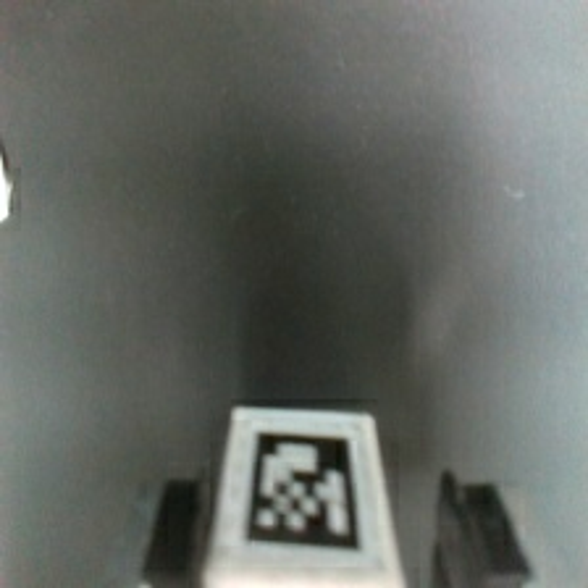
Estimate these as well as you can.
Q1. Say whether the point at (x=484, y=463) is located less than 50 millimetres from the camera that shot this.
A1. no

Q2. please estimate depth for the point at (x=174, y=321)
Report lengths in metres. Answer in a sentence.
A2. The point at (x=174, y=321) sits 0.09 metres from the camera.

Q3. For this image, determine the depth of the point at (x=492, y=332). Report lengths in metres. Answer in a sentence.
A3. From the viewpoint of this photo, the point at (x=492, y=332) is 0.09 metres away.

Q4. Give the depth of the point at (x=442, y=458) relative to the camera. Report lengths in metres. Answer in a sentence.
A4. In this image, the depth of the point at (x=442, y=458) is roughly 0.09 metres.

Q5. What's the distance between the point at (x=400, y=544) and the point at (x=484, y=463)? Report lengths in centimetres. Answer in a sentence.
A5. The segment joining the point at (x=400, y=544) and the point at (x=484, y=463) has a length of 2 centimetres.

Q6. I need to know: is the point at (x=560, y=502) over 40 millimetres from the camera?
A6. yes

